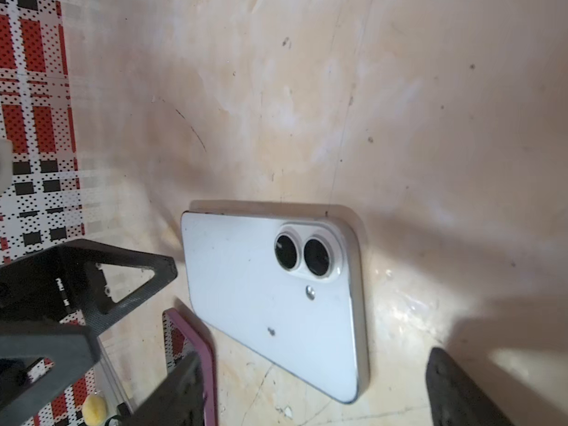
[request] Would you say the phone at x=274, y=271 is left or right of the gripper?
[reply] Left, as far as I can tell.
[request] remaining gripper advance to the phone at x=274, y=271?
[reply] The phone at x=274, y=271: 0.055 m.
